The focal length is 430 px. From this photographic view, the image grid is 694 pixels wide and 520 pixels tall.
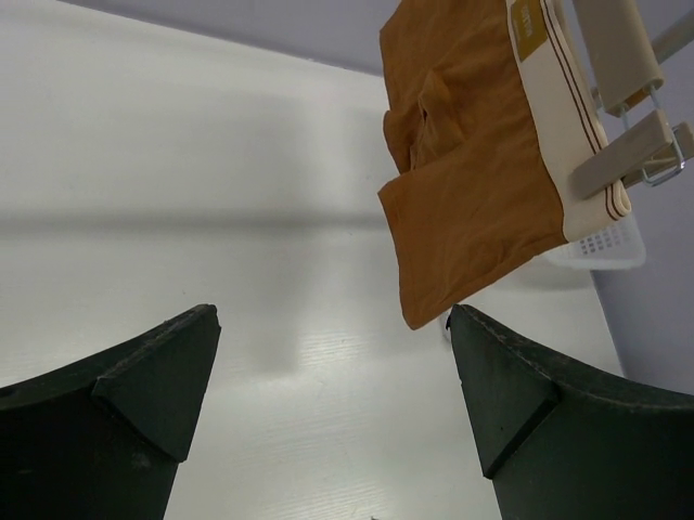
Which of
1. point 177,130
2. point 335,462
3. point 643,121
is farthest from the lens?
point 177,130

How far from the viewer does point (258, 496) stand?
0.414m

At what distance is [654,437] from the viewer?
51 mm

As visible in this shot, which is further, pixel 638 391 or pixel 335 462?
pixel 335 462

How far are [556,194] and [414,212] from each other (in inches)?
5.55

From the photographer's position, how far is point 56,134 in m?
0.439

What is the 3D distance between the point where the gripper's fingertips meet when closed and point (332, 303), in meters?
0.373

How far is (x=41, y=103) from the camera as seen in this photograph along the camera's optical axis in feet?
1.450

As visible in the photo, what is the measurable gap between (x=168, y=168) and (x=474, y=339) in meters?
0.453

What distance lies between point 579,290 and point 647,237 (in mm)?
150

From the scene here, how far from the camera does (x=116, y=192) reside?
447 mm

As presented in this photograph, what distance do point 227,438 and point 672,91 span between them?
85.3 cm

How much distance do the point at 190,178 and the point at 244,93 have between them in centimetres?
15.5

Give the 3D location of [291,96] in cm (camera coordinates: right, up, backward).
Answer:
(-8.4, 24.0, -59.9)

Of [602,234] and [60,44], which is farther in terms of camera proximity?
[602,234]

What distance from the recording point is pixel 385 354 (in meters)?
0.531

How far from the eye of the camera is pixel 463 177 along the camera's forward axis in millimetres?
340

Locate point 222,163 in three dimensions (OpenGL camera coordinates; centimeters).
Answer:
(-15.5, 12.6, -51.5)

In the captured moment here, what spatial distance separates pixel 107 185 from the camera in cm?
44.6

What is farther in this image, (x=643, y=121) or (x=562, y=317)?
(x=562, y=317)

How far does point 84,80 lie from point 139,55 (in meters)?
0.076

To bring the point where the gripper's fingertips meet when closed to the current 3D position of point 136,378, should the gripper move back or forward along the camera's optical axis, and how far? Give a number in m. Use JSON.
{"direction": "back", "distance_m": 0.055}

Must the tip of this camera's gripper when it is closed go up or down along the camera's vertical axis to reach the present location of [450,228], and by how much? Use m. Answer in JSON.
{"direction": "up", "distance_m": 0.047}

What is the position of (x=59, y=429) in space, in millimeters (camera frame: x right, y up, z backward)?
(-48, -27, -70)

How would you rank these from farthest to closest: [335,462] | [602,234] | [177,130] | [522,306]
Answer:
[602,234]
[522,306]
[177,130]
[335,462]

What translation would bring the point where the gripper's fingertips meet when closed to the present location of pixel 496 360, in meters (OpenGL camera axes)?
(0.042, -0.007, 0.044)

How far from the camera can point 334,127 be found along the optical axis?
0.617m
